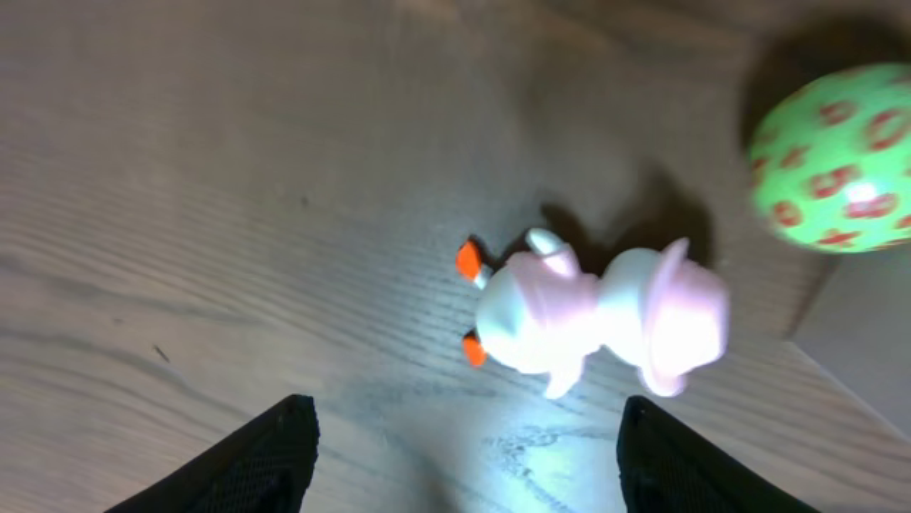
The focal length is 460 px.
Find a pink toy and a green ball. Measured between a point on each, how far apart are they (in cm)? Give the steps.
Pink toy: at (555, 312), depth ≈ 19.2 cm
Green ball: at (830, 147), depth ≈ 15.0 cm
Difference in the image plane ≈ 10.1 cm
Depth difference = 19.2 - 15.0 = 4.2 cm
Distance = sqrt(difference in the image plane^2 + depth difference^2) = sqrt(10.1^2 + 4.2^2) = 10.9 cm
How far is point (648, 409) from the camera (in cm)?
8.3
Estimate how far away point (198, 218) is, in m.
0.267
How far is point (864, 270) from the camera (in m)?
0.197
